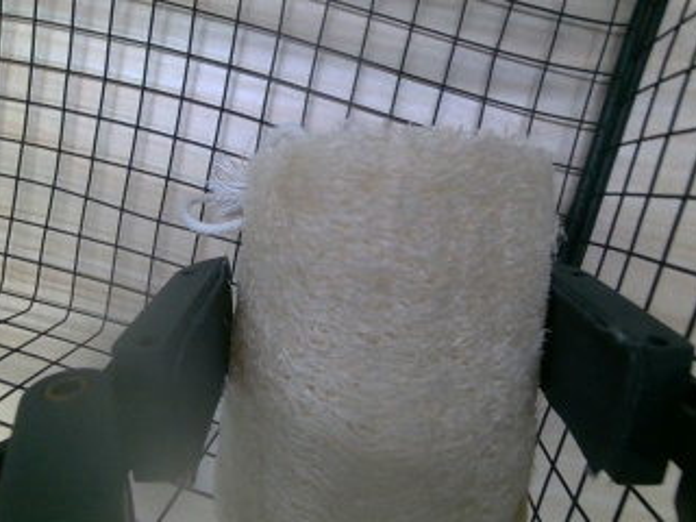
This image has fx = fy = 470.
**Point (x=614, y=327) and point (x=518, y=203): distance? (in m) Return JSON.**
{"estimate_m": 0.023}

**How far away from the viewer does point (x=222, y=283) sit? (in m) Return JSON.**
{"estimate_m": 0.089}

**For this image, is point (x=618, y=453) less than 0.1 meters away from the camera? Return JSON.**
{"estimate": true}

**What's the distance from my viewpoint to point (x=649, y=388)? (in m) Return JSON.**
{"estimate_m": 0.066}

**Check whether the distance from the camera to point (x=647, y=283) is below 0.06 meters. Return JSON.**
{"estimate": false}

